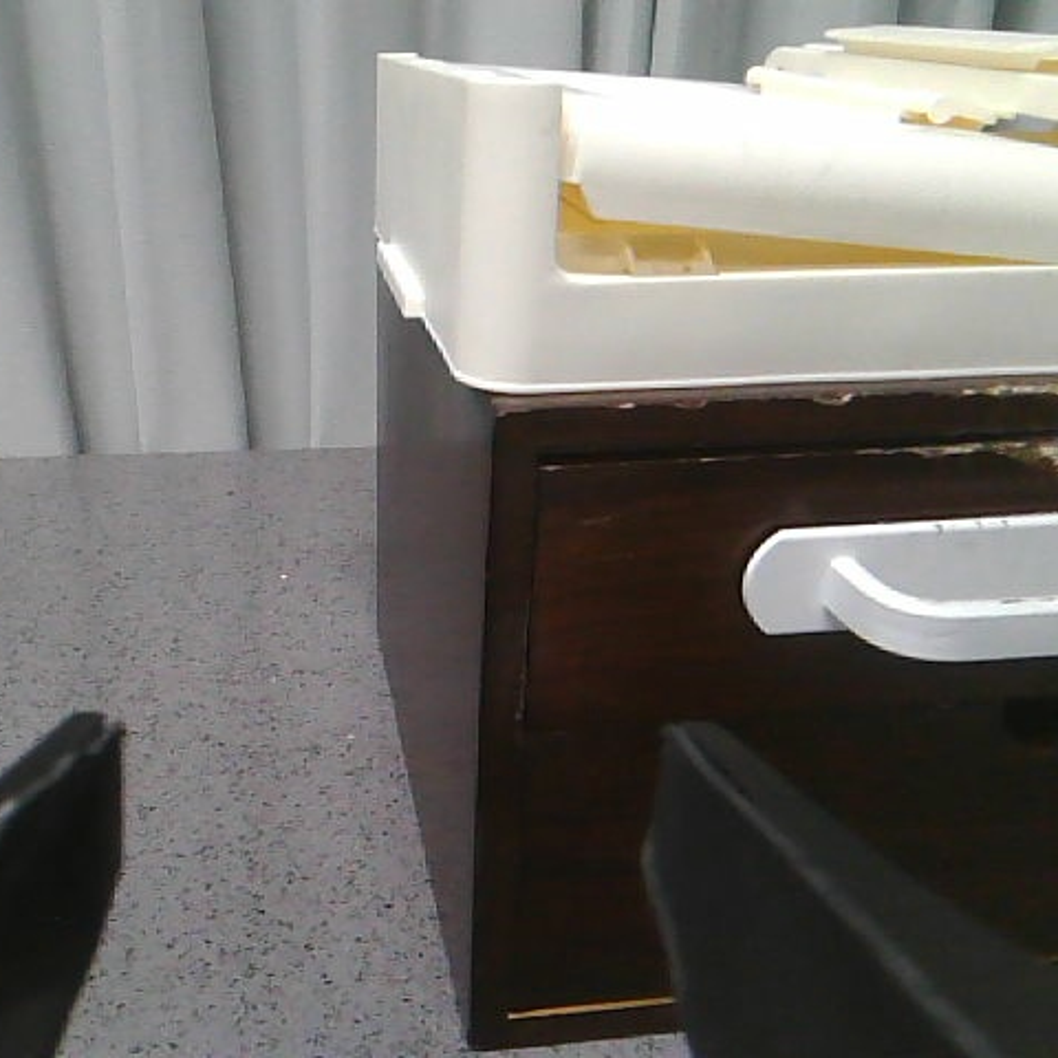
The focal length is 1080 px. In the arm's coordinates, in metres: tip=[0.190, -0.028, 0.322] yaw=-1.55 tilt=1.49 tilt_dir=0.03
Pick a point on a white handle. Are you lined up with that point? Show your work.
White handle: at (959, 589)
Going straight down, the gripper lands: below the image
Error right in the image ~ 0.148 m
Error up in the image ~ 0.152 m
Image right, in the arm's axes = (cos(yaw), sin(yaw)) = (cos(-1.55), sin(-1.55)) = (0.021, -1.000)
Image up, in the arm's axes = (-sin(yaw), cos(yaw)) = (1.000, 0.021)
Move = error right * image right + error up * image up = 0.148 * (0.021, -1.000) + 0.152 * (1.000, 0.021) = (0.155, -0.145) m
Target = tip + move = (0.190, -0.028) + (0.155, -0.145) = (0.345, -0.173) m
Distance to move = sqrt(0.155**2 + (-0.145)**2) = 0.212 m
Lined up (within 0.02 m)? 0.212 >= 0.02, so no
